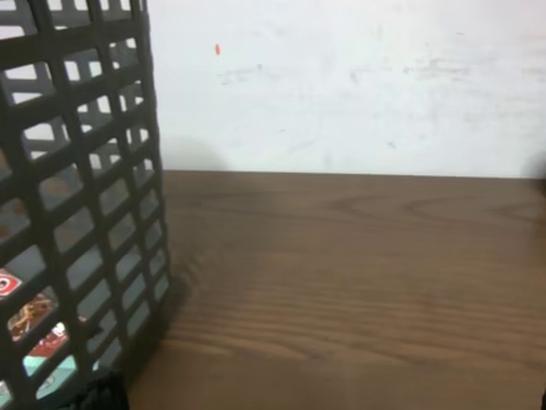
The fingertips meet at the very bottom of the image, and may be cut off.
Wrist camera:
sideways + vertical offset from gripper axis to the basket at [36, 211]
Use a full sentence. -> Lining the jaws up with the basket requires a translation of 12.8 cm left and 0.1 cm up.
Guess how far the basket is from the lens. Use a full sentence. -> The camera sees the basket at a depth of 18.6 cm.
